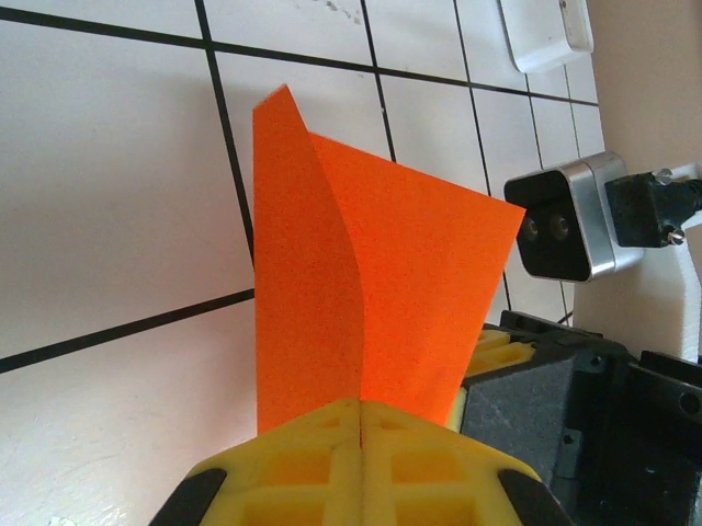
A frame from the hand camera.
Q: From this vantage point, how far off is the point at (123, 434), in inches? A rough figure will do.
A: 5 inches
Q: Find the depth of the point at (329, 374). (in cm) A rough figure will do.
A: 10 centimeters
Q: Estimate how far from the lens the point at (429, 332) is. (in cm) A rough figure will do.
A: 10 centimeters
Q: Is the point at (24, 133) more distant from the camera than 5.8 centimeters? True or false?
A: true
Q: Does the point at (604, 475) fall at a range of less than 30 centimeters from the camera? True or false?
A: true
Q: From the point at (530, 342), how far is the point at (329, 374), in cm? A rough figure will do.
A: 8 centimeters
